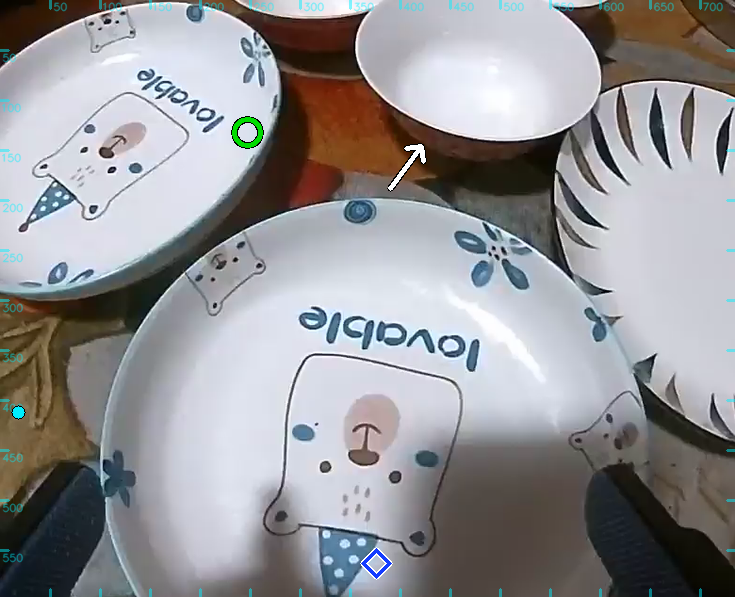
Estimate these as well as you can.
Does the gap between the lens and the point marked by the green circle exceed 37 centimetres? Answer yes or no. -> No
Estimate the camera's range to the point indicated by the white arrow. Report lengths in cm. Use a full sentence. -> The photo places the point indicated by the white arrow at a depth of 28.0 centimetres.
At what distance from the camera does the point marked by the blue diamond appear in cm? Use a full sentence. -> The point marked by the blue diamond has a depth from the camera of 18.7 centimetres.
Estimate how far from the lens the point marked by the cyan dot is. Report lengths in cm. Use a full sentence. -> The distance from the camera to the point marked by the cyan dot is 21.7 centimetres.
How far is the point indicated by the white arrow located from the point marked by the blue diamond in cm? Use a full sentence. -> The actual distance between the point indicated by the white arrow and the point marked by the blue diamond is close to 19.3 centimetres.
